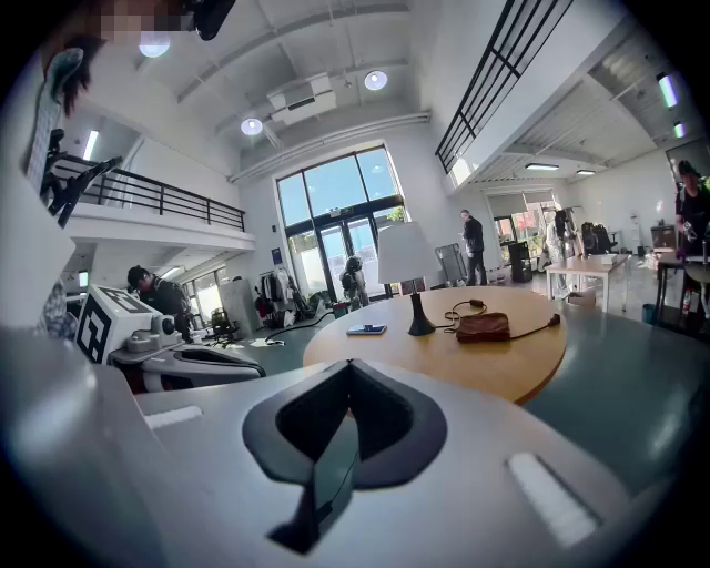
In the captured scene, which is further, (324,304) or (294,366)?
(324,304)

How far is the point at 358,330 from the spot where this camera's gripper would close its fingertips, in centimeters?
59.2

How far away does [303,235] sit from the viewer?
460.0 cm

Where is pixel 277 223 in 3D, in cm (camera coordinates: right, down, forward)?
(-210.6, -156.8, 432.8)

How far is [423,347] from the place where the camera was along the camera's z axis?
420 millimetres

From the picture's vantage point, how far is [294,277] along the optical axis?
14.891ft

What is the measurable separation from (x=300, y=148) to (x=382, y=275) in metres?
5.07

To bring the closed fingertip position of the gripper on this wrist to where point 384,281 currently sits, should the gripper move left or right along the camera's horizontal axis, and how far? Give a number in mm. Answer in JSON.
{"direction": "right", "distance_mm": 101}

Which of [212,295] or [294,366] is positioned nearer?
[294,366]

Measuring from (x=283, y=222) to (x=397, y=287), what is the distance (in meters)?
3.74

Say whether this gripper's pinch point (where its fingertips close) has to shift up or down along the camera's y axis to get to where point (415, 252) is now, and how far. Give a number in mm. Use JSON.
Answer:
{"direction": "up", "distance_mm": 128}

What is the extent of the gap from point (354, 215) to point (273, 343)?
11.834 feet

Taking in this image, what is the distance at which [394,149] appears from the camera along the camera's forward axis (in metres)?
3.76

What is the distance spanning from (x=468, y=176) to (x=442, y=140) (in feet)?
4.54

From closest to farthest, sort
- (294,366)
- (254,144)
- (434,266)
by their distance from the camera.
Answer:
(434,266) < (294,366) < (254,144)

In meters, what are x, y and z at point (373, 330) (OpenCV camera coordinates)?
(0.079, 0.199, 0.639)

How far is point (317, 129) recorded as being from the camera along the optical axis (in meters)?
3.70

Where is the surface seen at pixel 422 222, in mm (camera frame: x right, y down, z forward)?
(1699, -1406, 3830)

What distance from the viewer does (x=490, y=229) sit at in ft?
11.66

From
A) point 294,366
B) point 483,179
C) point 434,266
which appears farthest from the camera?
point 483,179

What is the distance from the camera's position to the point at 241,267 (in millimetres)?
4548

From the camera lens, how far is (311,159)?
13.406 ft

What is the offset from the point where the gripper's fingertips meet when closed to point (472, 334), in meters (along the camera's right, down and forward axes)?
(0.312, 0.089, 0.259)

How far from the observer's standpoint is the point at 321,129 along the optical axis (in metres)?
3.69

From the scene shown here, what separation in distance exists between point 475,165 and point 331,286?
4.30 metres

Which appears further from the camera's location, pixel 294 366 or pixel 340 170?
pixel 340 170

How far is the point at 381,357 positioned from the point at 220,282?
6103 millimetres
